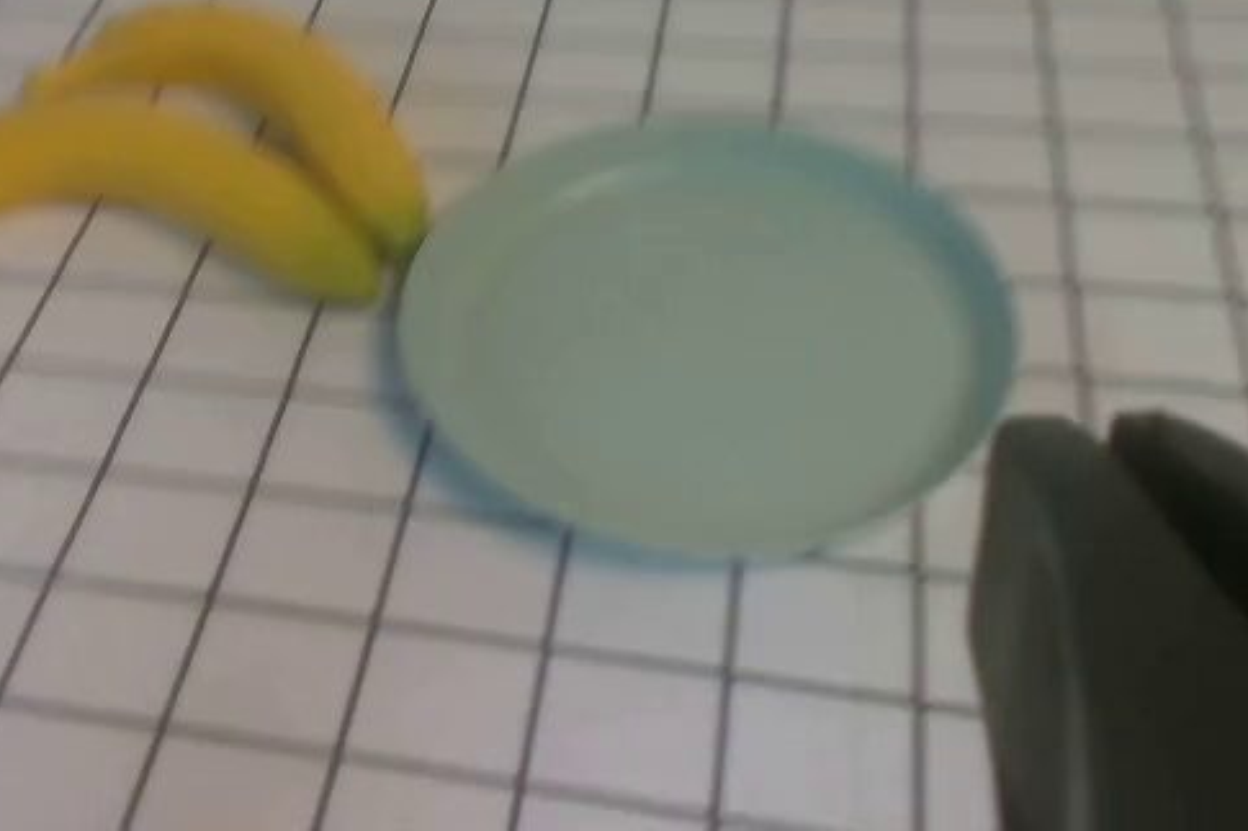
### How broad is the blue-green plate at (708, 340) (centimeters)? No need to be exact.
20 centimeters

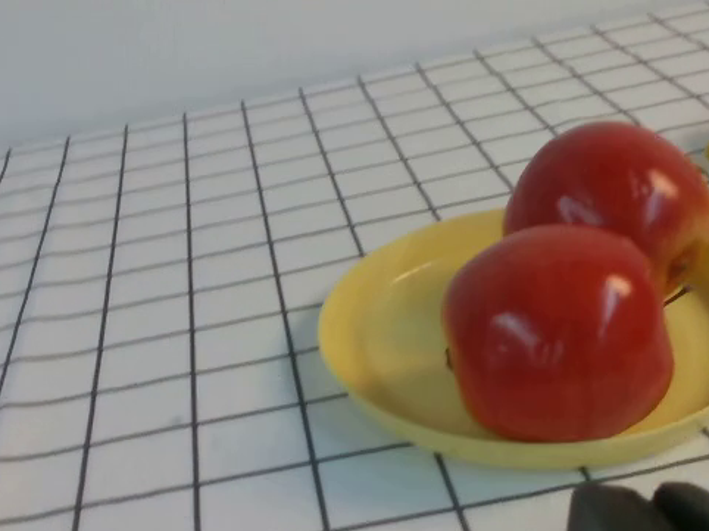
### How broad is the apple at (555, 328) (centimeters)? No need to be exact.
7 centimeters

